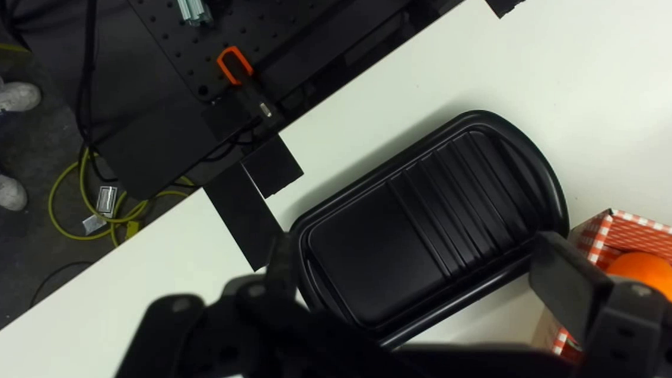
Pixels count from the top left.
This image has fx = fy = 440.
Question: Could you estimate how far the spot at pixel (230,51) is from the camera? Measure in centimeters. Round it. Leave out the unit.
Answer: 49

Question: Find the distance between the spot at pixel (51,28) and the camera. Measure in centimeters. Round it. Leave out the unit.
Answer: 53

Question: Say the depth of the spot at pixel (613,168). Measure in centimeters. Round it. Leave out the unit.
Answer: 42

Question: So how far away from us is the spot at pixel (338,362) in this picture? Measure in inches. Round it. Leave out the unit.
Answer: 3

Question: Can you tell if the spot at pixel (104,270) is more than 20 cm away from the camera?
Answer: Yes.

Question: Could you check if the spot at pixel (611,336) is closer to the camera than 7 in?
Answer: Yes.

